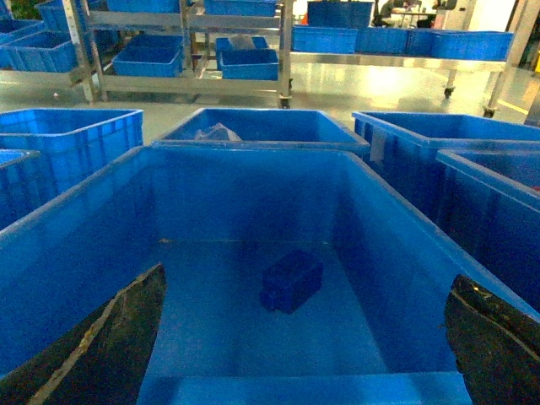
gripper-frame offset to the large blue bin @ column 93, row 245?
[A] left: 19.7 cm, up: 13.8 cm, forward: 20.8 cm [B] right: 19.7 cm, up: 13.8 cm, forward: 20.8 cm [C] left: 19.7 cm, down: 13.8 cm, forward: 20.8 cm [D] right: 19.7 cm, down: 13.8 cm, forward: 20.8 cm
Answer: [C] left: 19.7 cm, down: 13.8 cm, forward: 20.8 cm
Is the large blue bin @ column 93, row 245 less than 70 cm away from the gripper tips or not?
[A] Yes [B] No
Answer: [A] Yes
